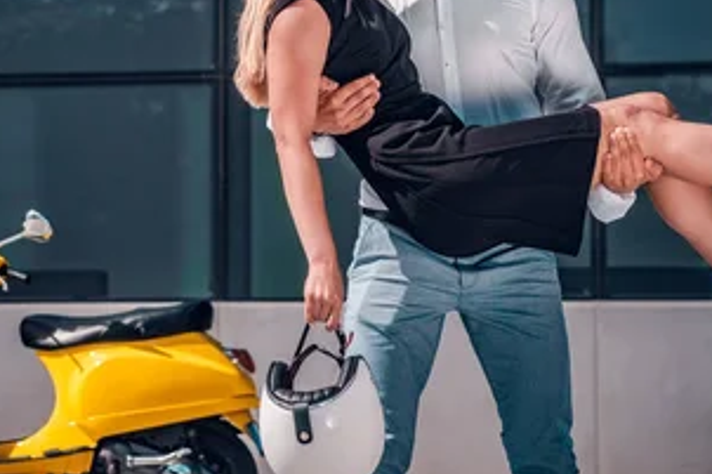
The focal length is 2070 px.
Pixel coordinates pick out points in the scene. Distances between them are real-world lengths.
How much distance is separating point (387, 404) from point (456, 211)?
42 centimetres

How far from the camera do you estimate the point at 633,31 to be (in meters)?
11.5

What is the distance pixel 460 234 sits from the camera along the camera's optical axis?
164 inches

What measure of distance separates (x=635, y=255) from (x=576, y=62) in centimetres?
708

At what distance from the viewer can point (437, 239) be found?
4.18m

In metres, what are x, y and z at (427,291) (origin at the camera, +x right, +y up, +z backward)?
(0.15, -0.11, -4.24)

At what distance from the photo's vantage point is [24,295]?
457 inches

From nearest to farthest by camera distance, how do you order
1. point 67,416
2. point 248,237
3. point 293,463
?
point 293,463 → point 67,416 → point 248,237

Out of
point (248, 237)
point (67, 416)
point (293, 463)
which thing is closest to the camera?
point (293, 463)

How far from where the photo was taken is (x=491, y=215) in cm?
415

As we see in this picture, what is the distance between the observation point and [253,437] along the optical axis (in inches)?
337

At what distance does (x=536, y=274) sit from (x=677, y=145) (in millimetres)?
415

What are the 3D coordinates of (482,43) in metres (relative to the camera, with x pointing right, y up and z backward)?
(0.26, 0.40, -4.31)

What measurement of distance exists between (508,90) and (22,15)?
25.5ft

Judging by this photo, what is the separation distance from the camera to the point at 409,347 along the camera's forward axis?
4.26m

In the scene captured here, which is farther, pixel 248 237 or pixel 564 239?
pixel 248 237

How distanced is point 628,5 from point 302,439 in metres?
7.85

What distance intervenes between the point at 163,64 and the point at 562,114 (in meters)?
7.63

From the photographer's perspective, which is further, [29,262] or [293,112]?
[29,262]

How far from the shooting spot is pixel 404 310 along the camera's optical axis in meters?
4.24

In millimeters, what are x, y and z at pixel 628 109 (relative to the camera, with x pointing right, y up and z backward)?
(543, 255, -4170)

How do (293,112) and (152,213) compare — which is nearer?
(293,112)

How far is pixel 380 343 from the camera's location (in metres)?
4.24
